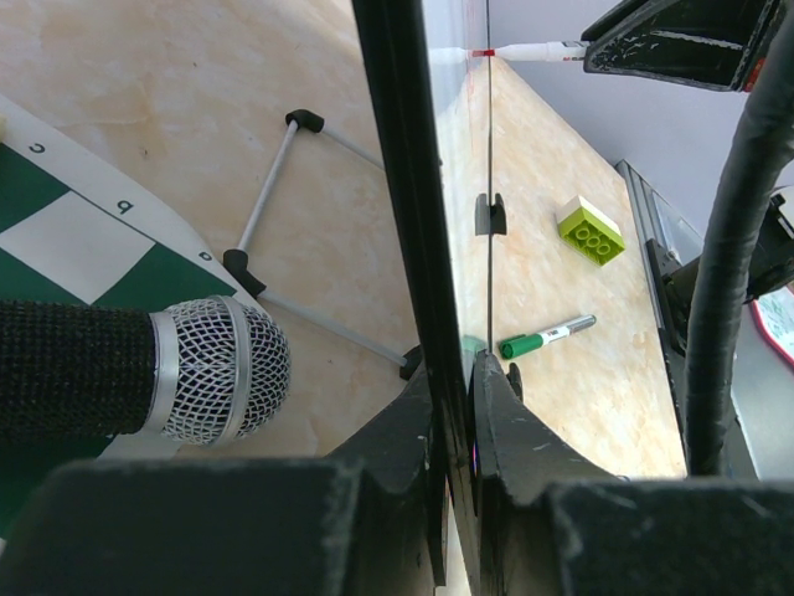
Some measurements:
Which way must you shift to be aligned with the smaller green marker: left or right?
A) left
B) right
B)
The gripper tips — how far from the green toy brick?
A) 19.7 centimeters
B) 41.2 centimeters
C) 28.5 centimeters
B)
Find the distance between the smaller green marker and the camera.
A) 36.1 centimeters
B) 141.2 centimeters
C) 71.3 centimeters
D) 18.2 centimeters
A)
